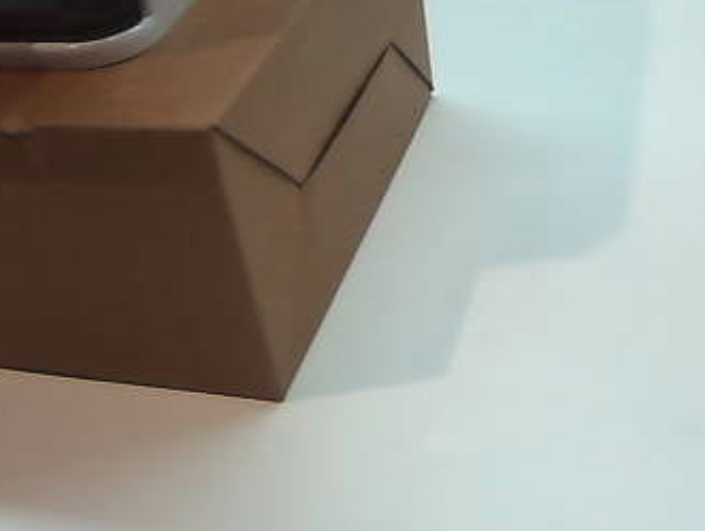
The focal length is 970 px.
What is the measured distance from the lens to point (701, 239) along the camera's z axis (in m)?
0.31

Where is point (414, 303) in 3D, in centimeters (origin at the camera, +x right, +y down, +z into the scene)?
(2.0, 1.2, 30.8)

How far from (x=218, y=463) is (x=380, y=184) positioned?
124 mm

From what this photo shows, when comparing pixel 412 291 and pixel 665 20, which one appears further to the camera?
pixel 665 20

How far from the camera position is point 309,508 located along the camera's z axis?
0.835ft

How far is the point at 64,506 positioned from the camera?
26.9 centimetres

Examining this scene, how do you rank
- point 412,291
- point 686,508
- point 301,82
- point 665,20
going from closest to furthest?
point 686,508 < point 301,82 < point 412,291 < point 665,20

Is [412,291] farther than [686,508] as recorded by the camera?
Yes

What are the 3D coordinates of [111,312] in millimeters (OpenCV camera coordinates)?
(-68, 13, 282)

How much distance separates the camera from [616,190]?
1.104 ft

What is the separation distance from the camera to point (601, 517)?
237 millimetres

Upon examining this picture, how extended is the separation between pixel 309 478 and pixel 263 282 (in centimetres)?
5.4

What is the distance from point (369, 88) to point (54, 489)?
159 mm

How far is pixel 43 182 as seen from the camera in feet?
0.84

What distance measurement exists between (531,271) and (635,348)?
47mm

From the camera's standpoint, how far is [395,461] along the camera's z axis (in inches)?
10.30

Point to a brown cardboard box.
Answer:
[52, 233]

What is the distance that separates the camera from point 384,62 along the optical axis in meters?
0.34
